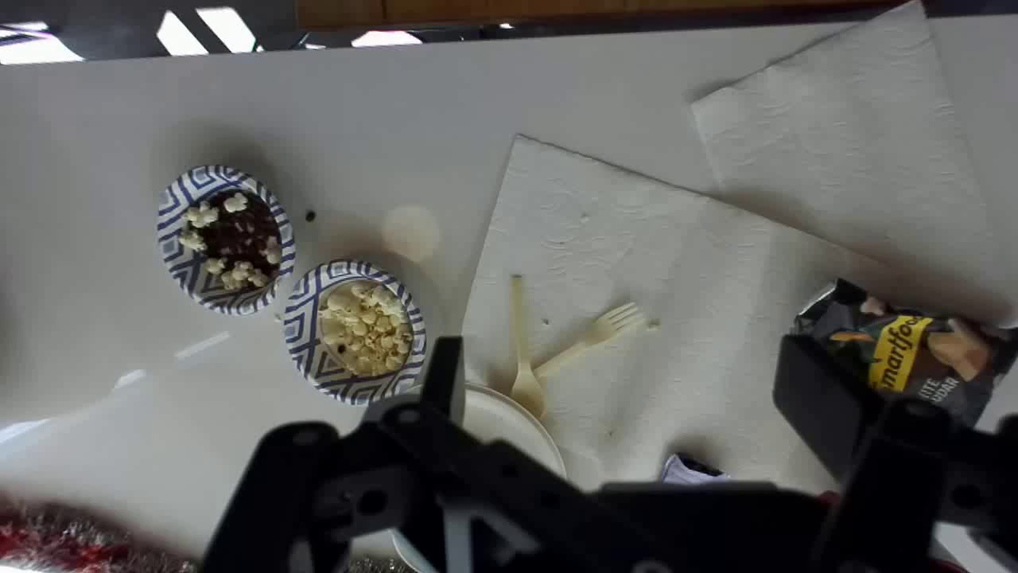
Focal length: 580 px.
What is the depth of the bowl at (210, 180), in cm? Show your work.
Actual span ≈ 15.0 cm
Opposite edges: (176, 180), (273, 298)
Span in the image = √((273 − 176)² + (298 − 180)²) = 153 px
Depth = focal length × actual span ÷ span in the image = 580 × 15.0 ÷ 153 = 56.9 cm
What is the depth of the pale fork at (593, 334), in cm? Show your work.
Actual span ≈ 10.2 cm
Opposite edges: (547, 360), (639, 310)
Span in the image = √((639 − 547)² + (360 − 310)²) = 105 px
Depth = focal length × actual span ÷ span in the image = 580 × 10.2 ÷ 105 = 56.3 cm
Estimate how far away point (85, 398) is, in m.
0.712
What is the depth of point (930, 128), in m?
0.459
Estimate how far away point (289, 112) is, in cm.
56.8
